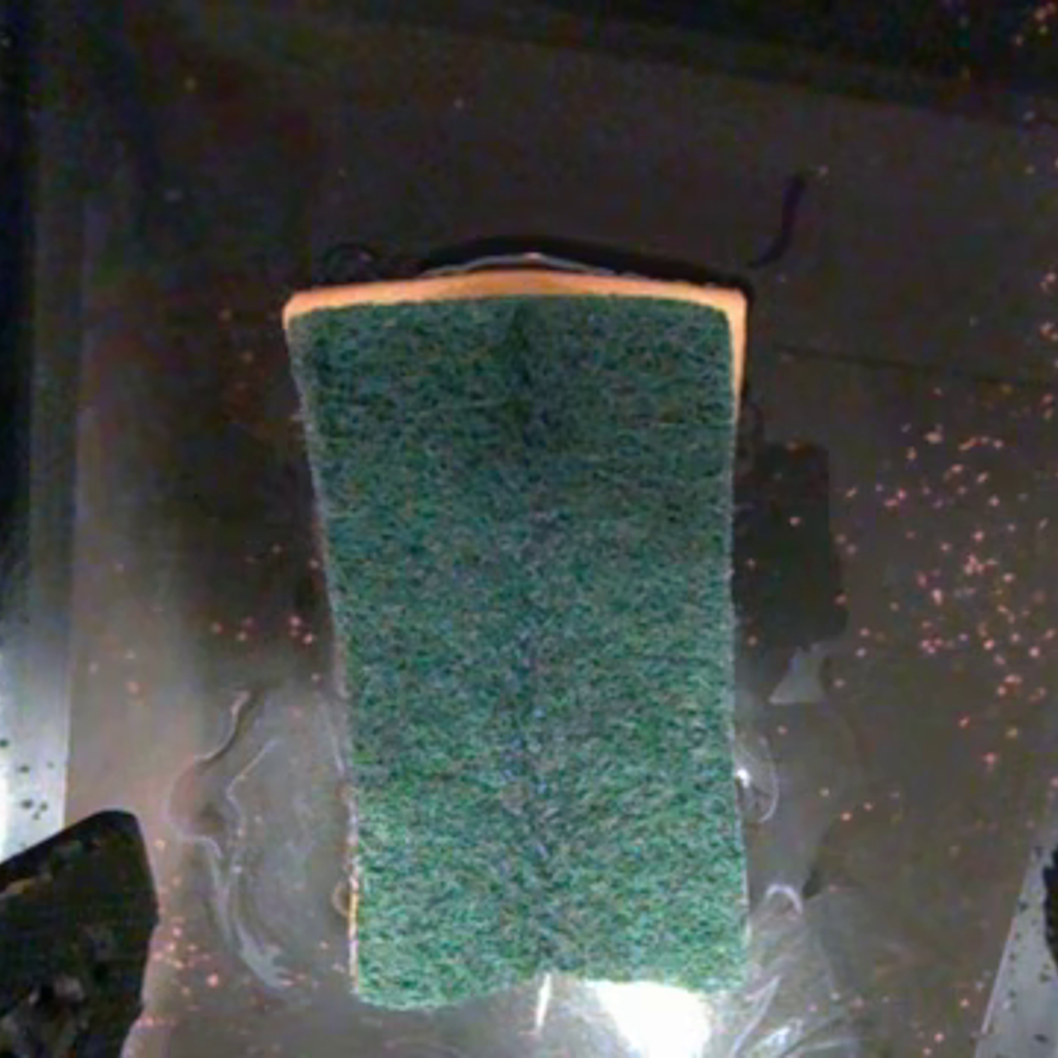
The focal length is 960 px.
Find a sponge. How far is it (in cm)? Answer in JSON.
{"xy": [533, 615], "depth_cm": 11.5}
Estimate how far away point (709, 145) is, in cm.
12.6
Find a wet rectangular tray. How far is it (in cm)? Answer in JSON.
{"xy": [980, 442], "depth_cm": 13.7}
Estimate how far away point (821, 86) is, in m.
0.125
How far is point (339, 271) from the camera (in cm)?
12.7
